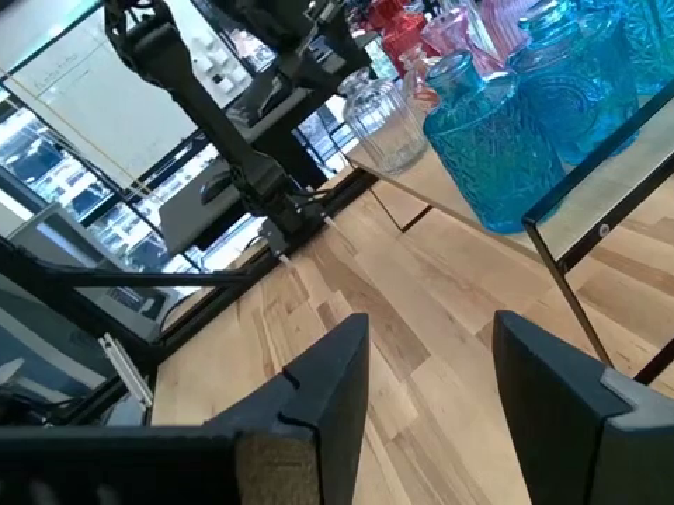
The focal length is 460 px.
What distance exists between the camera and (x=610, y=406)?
0.059m

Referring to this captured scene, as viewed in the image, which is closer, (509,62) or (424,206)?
(509,62)

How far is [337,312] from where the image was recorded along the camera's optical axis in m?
0.626

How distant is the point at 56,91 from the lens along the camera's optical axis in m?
2.977

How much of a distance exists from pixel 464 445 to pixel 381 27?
1.482ft

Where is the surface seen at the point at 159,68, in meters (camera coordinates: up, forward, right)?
(0.257, 0.663, -0.244)

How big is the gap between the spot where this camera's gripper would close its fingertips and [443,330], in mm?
382

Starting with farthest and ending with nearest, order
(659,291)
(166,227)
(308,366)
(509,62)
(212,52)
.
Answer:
(212,52)
(166,227)
(659,291)
(509,62)
(308,366)

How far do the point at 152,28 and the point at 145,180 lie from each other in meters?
2.799

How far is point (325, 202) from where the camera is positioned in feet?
2.945

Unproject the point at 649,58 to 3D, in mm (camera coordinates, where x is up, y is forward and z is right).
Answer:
(115, 248, 184)

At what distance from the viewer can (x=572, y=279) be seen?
0.409m

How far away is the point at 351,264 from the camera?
697mm

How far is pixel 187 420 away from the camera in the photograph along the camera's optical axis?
2.206ft

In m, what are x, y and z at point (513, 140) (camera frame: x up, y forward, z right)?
(0.063, 0.247, 0.099)

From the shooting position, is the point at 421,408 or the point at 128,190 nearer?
the point at 421,408

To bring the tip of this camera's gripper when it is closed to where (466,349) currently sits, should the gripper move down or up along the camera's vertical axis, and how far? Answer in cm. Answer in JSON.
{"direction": "down", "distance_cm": 7.6}

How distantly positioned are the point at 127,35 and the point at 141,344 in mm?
510

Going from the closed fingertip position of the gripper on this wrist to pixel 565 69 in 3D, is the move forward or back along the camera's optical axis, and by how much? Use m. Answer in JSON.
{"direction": "forward", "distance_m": 0.127}

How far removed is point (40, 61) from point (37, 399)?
2.079m

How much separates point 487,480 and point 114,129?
10.842ft

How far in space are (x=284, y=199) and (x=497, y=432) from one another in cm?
58.5

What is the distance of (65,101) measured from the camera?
9.853 feet

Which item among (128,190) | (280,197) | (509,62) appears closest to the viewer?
(509,62)

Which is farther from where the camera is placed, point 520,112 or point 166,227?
point 166,227

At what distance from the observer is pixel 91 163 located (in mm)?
3173

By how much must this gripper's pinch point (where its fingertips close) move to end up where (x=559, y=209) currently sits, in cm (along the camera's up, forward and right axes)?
(4.5, 16.1, 11.4)
